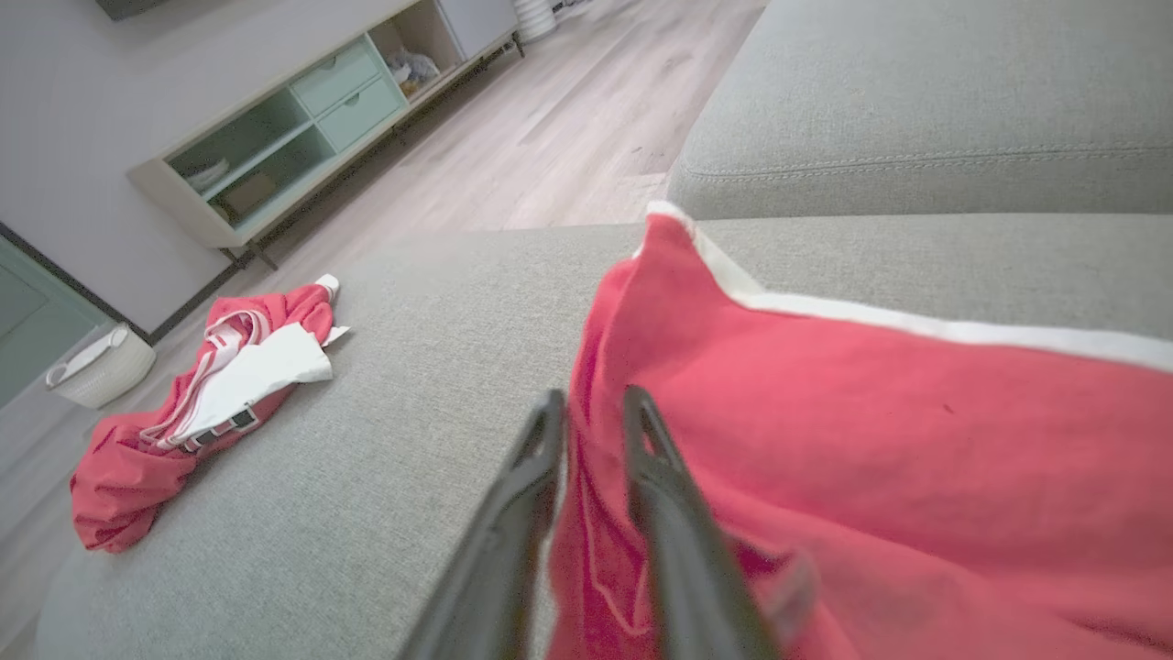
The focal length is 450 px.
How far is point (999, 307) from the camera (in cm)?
18.9
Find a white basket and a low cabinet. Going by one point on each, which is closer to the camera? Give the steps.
White basket: at (96, 367), depth: about 148.5 cm
Low cabinet: at (276, 137), depth: about 190.0 cm
Compare the depths: 148.5 < 190.0
Closer: white basket
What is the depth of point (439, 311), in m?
0.359
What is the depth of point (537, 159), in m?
1.566
